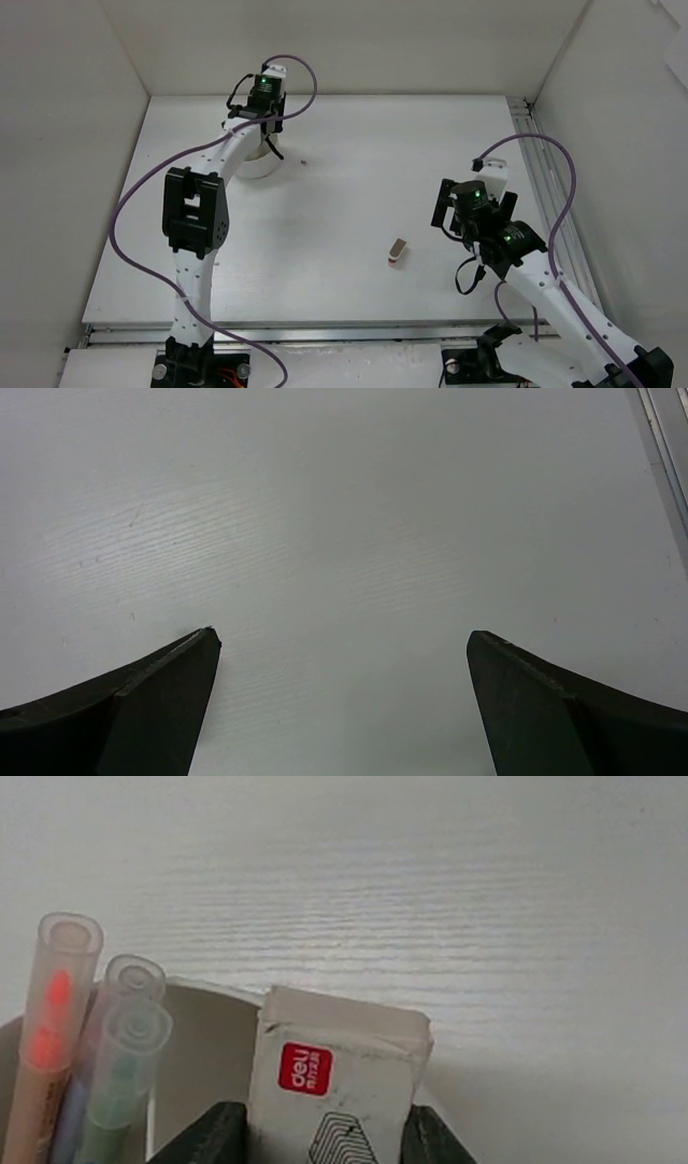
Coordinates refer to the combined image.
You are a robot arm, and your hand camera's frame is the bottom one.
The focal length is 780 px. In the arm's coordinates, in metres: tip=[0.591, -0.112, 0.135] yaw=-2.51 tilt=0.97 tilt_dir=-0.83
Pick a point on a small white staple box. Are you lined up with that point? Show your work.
Small white staple box: at (341, 1060)
Where the gripper would land if lowered vertically: (320, 1119)
Gap right in the image ≈ 0.008 m
Gap up in the image ≈ 0.010 m
Image right, in the arm's axes = (cos(yaw), sin(yaw)) = (cos(-2.51), sin(-2.51)) = (-0.807, -0.590)
Image up, in the arm's axes = (-sin(yaw), cos(yaw)) = (0.590, -0.807)
Move = gap right × image right + gap up × image up = 0.008 × (-0.807, -0.590) + 0.010 × (0.590, -0.807) = (-0.001, -0.013) m
Goal = tip + move = (0.591, -0.112) + (-0.001, -0.013) = (0.590, -0.125) m
Distance to move = √((-0.001)² + (-0.013)²) = 0.013 m
Lined up (within 0.02 m)? 0.013 < 0.02, so yes
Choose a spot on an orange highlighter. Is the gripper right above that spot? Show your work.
Orange highlighter: at (48, 1038)
Where the gripper would land if lowered vertically: (320, 1119)
Gap right in the image ≈ -0.067 m
Gap up in the image ≈ 0.017 m
Image right, in the arm's axes = (cos(yaw), sin(yaw)) = (cos(-2.51), sin(-2.51)) = (-0.807, -0.590)
Image up, in the arm's axes = (-sin(yaw), cos(yaw)) = (0.590, -0.807)
Move = gap right × image right + gap up × image up = -0.067 × (-0.807, -0.590) + 0.017 × (0.590, -0.807) = (0.064, 0.026) m
Goal = tip + move = (0.591, -0.112) + (0.064, 0.026) = (0.655, -0.086) m
Distance to move = √(0.064² + 0.026²) = 0.069 m
Lined up (within 0.02 m)? 0.069 ≥ 0.02, so no
